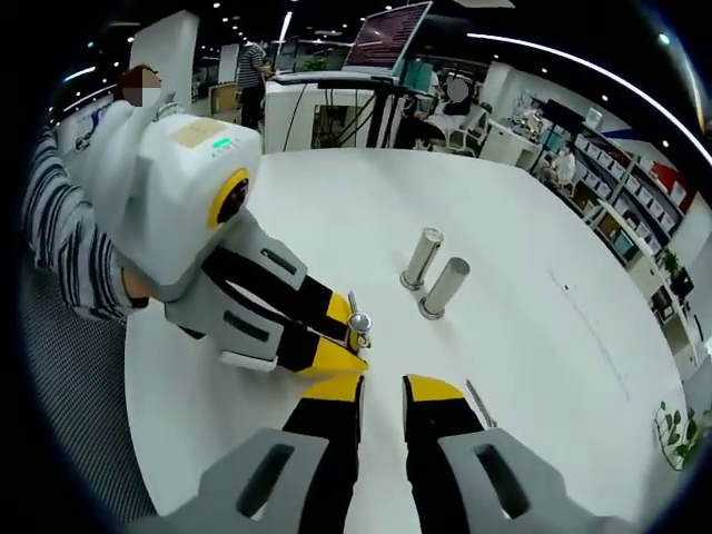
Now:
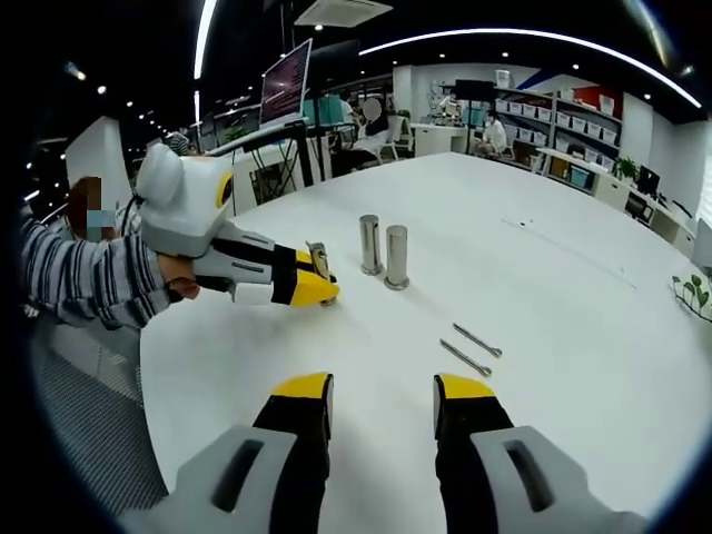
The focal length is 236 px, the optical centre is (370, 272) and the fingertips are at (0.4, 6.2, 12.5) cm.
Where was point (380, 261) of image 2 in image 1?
[423, 279]
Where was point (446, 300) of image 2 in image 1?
[472, 347]
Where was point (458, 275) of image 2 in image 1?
[493, 324]
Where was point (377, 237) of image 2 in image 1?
[433, 256]
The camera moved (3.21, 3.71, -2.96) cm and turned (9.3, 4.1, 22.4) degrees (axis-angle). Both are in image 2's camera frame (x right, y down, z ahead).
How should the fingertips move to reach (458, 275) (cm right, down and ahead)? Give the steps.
In image 1: (493, 324)
Lens distortion: large, but it has little effect on this depth
With the camera's turn undone = (493, 324) rotated by (-9.3, -4.1, -22.4) degrees = (494, 314)
Disparity in y = 314 - 275 = 39 px
Pixels from centre = 314 - 272 = 42 px
Depth = (focal length * move down - pixels from centre * move ahead) / disparity = (236 * 3.71 - 42 * (-2.96)) / 39 = (875.56 - (-124.32)) / 39 = 999.88 / 39 = 25.6 cm
Right of the camera ≈ 10.1 cm
Down from the camera ≈ 0.3 cm
From the fingertips = (right, down, depth) - fingertips = (10.1, 0.3, 25.6) - (0.4, 6.2, 12.5) = (9.7, -5.9, 13.1) cm
Between the fingers? no
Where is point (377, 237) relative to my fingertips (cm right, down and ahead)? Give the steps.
In image 1: (433, 256)
Lens distortion: small
With the camera's turn undone = (433, 256) rotated by (-9.3, -4.1, -22.4) degrees = (412, 274)
Disparity in y = 274 - 237 = 37 px
Pixels from centre = 274 - 272 = 2 px
Depth = (focal length * move down - pixels from centre * move ahead) / disparity = (236 * 3.71 - 2 * (-2.96)) / 37 = (875.56 - (-5.92)) / 37 = 881.48 / 37 = 23.8 cm
Right of the camera = (x - centre x) * depth / focal length = (377 - 370) * 23.8 / 236 = 0.7 cm
Down from the camera = (y - centre y) * depth / focal length = (237 - 272) * 23.8 / 236 = -3.5 cm
From the fingertips = (right, down, depth) - fingertips = (0.7, -3.5, 23.8) - (0.4, 6.2, 12.5) = (0.3, -9.7, 11.3) cm
Between the fingers? no
